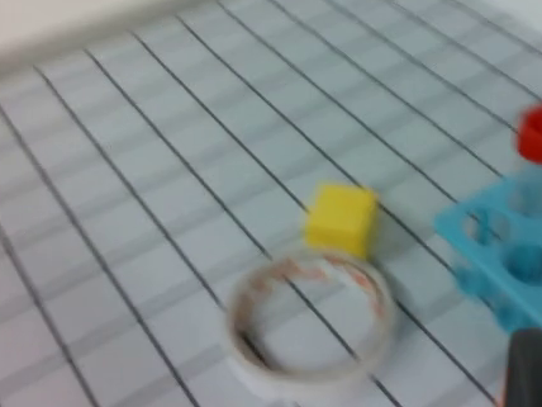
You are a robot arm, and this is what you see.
the tape roll at (274, 383) grip opening = 86 mm
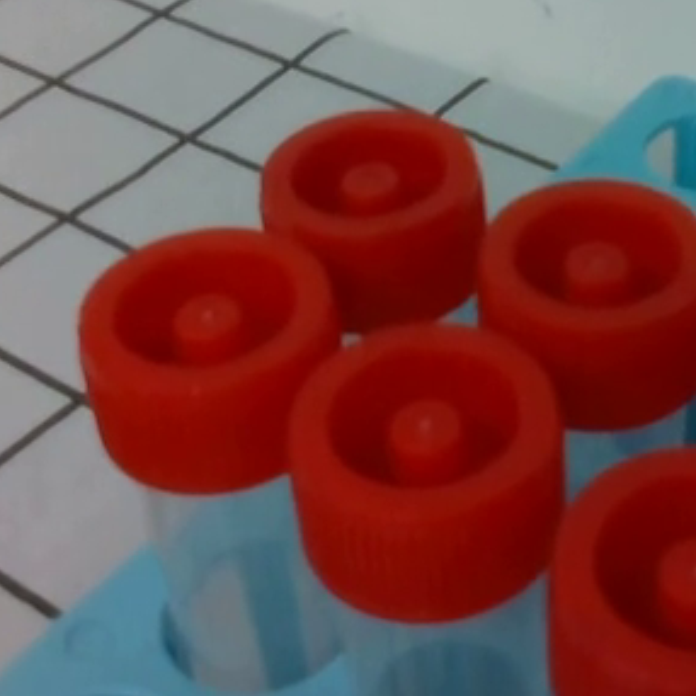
the cap at (204, 326) grip opening = 25 mm
